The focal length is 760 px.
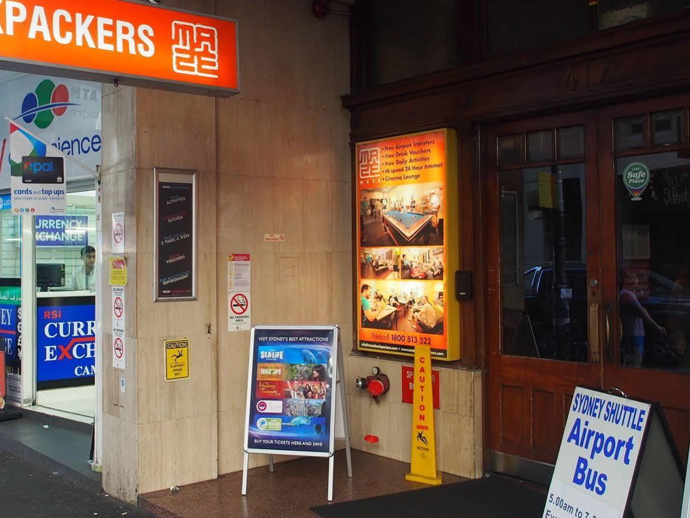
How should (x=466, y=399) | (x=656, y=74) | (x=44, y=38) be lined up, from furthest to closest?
1. (x=466, y=399)
2. (x=656, y=74)
3. (x=44, y=38)

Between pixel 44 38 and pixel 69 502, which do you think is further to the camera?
pixel 69 502

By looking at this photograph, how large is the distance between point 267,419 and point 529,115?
3.22 meters

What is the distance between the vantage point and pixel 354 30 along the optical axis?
7607 millimetres

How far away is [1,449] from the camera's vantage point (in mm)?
8049

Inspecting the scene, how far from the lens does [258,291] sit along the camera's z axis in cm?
678

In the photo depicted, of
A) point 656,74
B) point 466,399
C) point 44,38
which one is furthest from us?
point 466,399

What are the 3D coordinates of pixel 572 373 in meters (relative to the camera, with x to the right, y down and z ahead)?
(1.69, 0.85, 5.97)

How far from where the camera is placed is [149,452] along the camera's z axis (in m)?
6.03

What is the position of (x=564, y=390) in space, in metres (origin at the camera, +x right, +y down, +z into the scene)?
(1.64, 0.99, 6.03)

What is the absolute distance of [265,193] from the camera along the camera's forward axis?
6.87 metres

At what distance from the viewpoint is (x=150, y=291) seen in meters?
6.03

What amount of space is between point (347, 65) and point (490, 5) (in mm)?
1591

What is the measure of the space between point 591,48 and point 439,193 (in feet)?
5.46

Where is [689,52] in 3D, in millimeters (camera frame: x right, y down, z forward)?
(2267, -1371, 5302)

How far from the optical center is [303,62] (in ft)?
23.6

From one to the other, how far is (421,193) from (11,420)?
5.60 m

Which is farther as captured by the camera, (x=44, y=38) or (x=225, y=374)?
(x=225, y=374)

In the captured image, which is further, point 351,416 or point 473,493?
point 351,416

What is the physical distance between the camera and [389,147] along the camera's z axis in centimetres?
716

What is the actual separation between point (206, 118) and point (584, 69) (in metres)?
3.00

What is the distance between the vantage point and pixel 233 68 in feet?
15.8

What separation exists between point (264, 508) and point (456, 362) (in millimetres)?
2046
